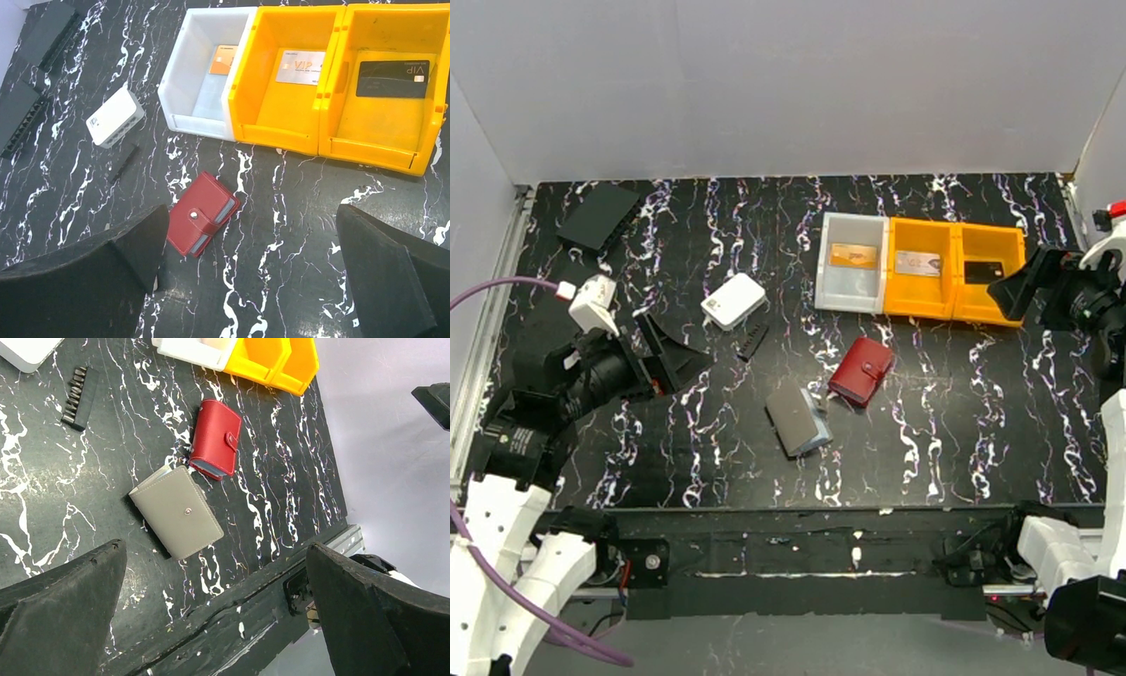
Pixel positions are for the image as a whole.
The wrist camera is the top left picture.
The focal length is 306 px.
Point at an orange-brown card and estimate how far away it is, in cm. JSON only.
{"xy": [223, 60], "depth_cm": 50.8}
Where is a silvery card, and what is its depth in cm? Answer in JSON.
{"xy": [299, 68], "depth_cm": 45.1}
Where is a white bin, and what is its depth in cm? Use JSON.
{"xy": [196, 42], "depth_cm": 48.0}
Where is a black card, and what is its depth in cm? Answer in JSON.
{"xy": [393, 77], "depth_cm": 39.9}
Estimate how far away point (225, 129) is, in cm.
42.6
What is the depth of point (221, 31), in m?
0.476
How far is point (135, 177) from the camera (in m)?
0.520
